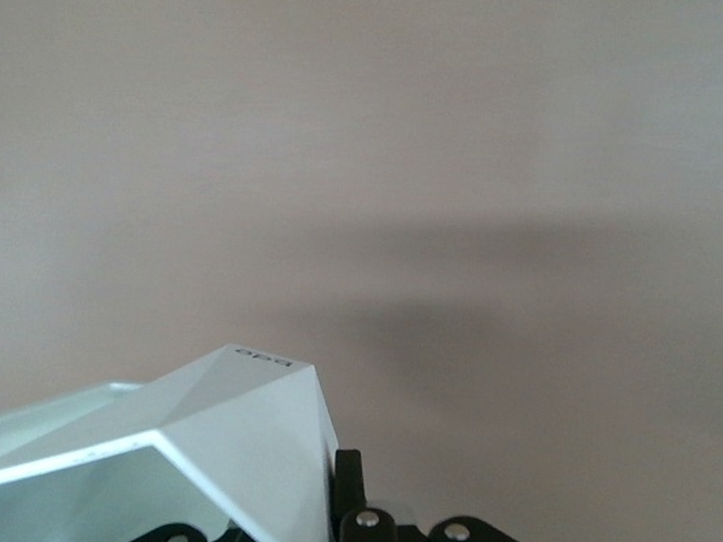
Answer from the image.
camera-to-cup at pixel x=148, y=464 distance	160 mm
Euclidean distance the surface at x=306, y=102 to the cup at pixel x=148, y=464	317 mm
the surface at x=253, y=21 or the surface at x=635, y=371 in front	the surface at x=635, y=371
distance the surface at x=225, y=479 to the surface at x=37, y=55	613 mm
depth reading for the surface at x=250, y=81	435 mm
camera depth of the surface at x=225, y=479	114 mm
